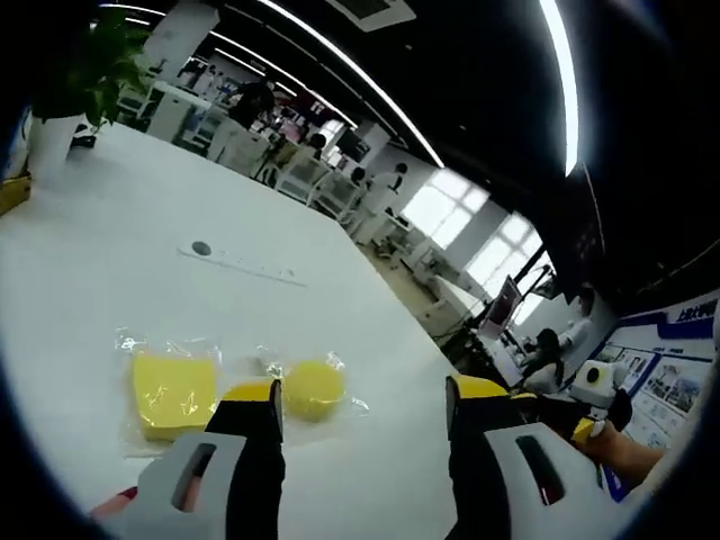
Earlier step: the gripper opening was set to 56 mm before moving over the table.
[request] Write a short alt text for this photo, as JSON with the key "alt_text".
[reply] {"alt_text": "Fisheye view of a gripper over a white table with two yellow items in clear plastic wrapping, and people in a busy office or lab behind"}
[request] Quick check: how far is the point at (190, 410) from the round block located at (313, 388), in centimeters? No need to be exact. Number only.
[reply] 16
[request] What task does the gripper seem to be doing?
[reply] It seems to be reaching towards wrapped yellow items on a white table, probably to pick one up or move it.
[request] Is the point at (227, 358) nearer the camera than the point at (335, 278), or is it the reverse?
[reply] point at (227, 358)
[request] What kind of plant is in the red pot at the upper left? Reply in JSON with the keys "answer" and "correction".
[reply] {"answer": "a leafy green plant", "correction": "the pot is white, not red"}
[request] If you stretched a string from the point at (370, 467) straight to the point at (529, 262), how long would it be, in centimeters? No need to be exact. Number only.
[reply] 97
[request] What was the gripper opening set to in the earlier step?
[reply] The gripper opening was set to 56 mm.
